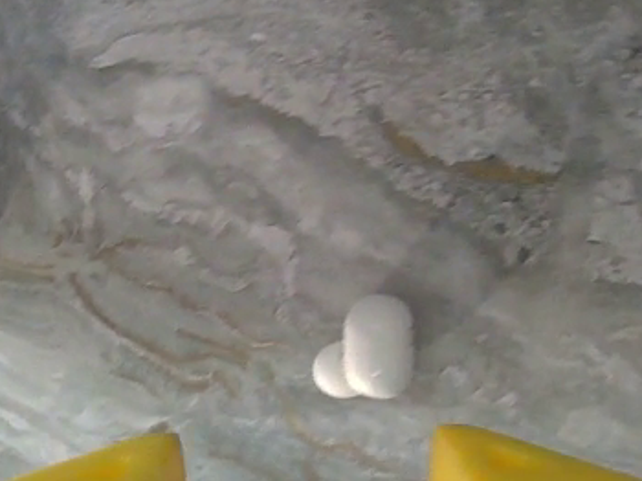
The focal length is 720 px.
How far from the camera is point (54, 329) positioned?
21.1 centimetres

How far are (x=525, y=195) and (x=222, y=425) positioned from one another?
0.098 meters

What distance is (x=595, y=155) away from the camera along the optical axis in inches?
5.22

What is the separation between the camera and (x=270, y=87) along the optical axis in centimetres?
16.1

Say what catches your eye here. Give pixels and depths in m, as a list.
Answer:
- earbud [367, 349]: 0.149 m

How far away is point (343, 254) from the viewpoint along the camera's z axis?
0.161 m

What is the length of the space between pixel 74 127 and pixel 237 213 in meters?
0.057

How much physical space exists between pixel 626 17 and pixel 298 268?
0.086m

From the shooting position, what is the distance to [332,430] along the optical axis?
0.172 metres

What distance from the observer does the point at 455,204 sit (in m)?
0.147

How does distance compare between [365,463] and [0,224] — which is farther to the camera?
[0,224]

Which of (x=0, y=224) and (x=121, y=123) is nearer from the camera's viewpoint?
(x=121, y=123)

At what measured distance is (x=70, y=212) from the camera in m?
0.199

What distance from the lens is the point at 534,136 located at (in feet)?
0.449

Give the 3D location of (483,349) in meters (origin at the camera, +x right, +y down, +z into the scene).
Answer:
(0.033, 0.022, 0.150)

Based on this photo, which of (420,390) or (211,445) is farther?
(211,445)

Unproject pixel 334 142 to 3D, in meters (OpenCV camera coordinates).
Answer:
(0.003, -0.022, 0.157)

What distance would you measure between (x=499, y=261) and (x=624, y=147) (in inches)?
1.26
